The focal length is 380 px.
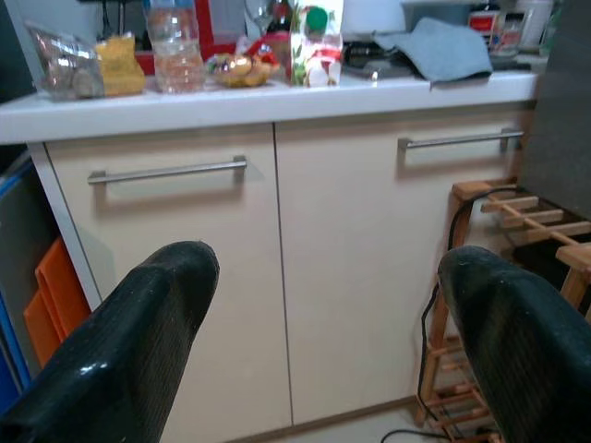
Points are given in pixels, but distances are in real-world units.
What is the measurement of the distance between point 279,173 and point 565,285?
38.9 cm

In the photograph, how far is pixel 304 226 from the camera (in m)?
0.592

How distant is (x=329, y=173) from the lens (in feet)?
1.835

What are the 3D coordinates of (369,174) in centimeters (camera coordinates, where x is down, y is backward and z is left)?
(-7.2, -57.7, -10.7)

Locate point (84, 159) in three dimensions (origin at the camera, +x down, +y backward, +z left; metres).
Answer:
(-0.078, -0.464, 0.266)

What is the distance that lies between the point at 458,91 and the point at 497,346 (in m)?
0.540

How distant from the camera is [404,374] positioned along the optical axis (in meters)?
0.858

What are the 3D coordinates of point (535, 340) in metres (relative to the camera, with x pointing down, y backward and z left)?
(0.020, -0.065, -0.041)

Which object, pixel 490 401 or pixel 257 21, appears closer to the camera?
pixel 490 401

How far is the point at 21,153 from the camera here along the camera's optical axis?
18.52 inches

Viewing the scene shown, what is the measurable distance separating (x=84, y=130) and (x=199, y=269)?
0.436 metres

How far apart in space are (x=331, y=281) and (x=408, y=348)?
0.954ft

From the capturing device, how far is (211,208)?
1.761ft

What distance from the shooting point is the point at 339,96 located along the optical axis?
49.3 centimetres

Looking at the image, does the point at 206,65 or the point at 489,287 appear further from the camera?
the point at 206,65

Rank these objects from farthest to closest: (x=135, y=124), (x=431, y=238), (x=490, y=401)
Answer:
1. (x=431, y=238)
2. (x=135, y=124)
3. (x=490, y=401)

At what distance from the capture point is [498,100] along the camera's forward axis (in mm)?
558

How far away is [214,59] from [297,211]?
242 mm

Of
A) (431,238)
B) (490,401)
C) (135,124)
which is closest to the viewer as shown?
(490,401)

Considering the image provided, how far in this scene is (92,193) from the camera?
1.592ft

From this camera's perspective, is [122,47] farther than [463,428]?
No

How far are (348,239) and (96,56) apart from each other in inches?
17.15

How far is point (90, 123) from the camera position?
1.444 feet
